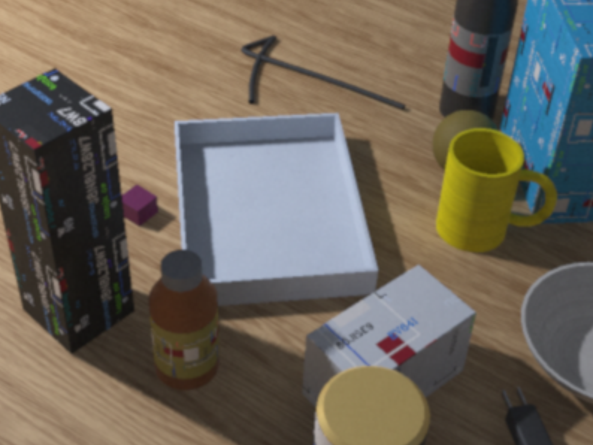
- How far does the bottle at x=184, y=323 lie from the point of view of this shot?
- 741 millimeters
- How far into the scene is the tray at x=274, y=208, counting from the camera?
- 944 millimeters
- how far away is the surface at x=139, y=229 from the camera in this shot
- 922 millimeters
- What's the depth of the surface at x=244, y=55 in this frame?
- 1121 millimeters
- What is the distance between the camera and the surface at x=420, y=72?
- 1111 millimeters
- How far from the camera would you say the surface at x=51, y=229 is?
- 720 millimeters
